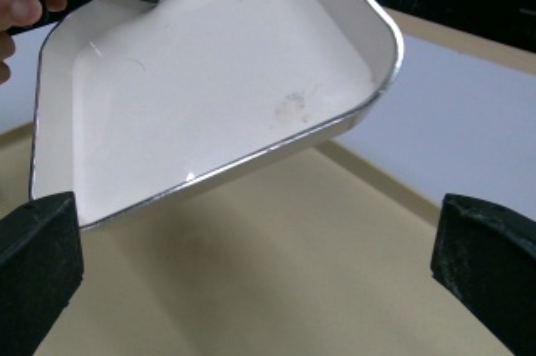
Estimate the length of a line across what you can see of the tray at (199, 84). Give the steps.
Actual size: about 15.3 cm
Opposite edges: (36, 129), (388, 19)
Apparent size = sqrt((388 - 36)^2 + (129 - 19)^2) = 369 px
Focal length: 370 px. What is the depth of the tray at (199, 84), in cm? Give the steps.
Depth = focal length * actual size / apparent size = 370 * 15.3 / 369 = 15.3 cm
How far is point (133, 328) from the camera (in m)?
0.197
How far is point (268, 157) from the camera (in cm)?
12.0
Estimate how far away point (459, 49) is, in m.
0.415
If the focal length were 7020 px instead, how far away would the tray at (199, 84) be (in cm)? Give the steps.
Depth = focal length * actual size / apparent size = 7020 * 15.3 / 369 = 291.1 cm
